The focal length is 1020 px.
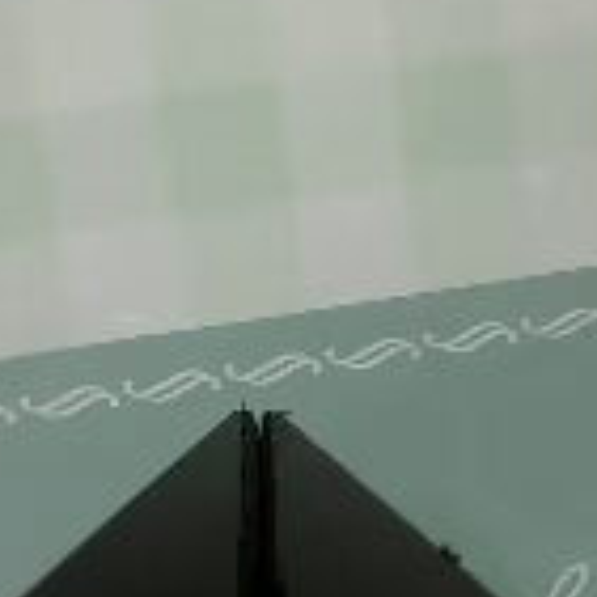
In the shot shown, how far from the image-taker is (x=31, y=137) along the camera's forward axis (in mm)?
324

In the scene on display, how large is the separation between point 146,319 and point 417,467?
0.108 m

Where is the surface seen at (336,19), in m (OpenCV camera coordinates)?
(0.012, -0.091, 0.331)

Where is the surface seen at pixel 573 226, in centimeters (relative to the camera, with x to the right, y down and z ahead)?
(9.5, -2.5, 35.3)

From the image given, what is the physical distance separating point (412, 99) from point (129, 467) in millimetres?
157

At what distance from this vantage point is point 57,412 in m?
0.340

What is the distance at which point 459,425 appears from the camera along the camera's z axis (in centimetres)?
35.9

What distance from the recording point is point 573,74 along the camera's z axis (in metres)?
0.344

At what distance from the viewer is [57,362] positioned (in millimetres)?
337

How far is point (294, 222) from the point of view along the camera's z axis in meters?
0.340

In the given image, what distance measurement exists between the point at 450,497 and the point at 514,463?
1.01 inches

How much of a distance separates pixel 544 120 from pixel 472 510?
0.455 feet

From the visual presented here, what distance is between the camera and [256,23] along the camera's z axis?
0.328 m

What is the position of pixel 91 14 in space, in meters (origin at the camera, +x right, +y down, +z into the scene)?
(-0.066, -0.090, 0.321)

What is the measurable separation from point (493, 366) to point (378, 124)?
0.093 m

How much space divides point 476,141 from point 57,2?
144mm

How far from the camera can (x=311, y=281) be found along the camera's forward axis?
0.344 m

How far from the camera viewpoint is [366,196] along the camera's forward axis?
0.342 meters
